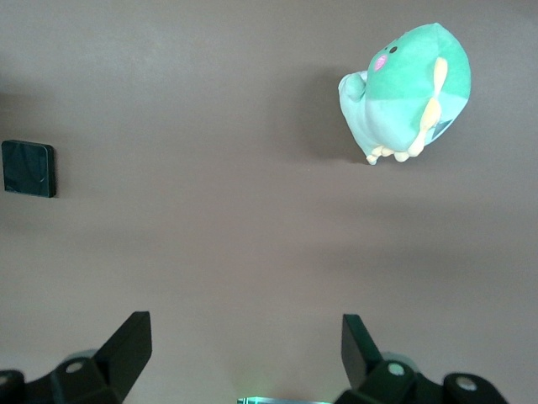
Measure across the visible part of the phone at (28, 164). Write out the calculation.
Actual size ~ 8.4 cm
Edge pixels: (28, 141), (28, 194)
Size in the image = 194 - 141 = 53 px
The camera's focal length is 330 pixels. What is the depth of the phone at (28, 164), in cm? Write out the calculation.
Distance from the camera = focal length * actual size / size in the image = 330 * 8.4 / 53 = 52.3 cm
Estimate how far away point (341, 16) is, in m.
0.459
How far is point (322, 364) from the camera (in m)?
0.611
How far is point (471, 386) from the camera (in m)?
0.093
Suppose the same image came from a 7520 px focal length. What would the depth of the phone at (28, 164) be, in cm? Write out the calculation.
Distance from the camera = focal length * actual size / size in the image = 7520 * 8.4 / 53 = 1191.8 cm
